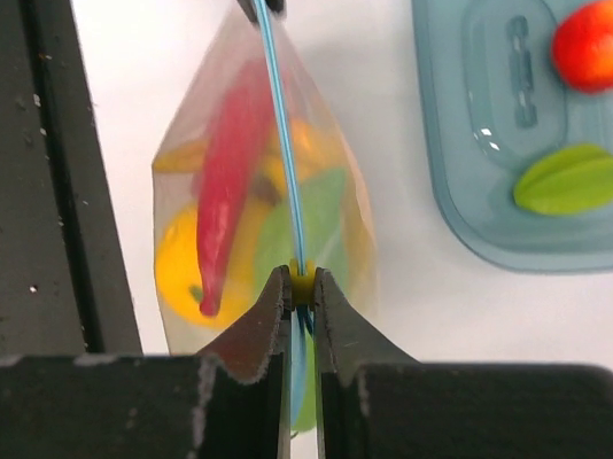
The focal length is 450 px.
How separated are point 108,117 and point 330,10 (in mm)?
219

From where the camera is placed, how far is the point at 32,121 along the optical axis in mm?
371

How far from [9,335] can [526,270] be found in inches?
15.98

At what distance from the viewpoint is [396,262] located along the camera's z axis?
15.70 inches

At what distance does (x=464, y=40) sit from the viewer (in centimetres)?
41.8

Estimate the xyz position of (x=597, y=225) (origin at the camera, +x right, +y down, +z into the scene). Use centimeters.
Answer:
(27.2, -0.4, 41.4)

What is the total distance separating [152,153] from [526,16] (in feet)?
1.218

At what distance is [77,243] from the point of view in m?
0.374

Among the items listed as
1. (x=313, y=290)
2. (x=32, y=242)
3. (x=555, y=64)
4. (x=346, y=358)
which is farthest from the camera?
(x=555, y=64)

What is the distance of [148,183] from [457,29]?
31.6cm

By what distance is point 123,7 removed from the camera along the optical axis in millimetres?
388

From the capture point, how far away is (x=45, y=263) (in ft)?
1.198

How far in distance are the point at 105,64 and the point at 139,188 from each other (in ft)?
0.367

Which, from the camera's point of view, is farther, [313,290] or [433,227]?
[433,227]

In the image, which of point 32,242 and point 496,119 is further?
point 496,119

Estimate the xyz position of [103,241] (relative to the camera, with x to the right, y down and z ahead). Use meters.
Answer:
(-0.170, 0.010, 0.376)

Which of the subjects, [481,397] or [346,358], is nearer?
[481,397]

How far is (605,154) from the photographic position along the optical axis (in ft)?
1.255

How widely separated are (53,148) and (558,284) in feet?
1.524

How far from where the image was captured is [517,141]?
416mm

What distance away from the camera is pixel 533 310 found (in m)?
0.409

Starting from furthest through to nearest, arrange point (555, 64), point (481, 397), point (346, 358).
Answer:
1. point (555, 64)
2. point (346, 358)
3. point (481, 397)

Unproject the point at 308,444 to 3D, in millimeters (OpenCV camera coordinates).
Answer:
(0, 56, 117)
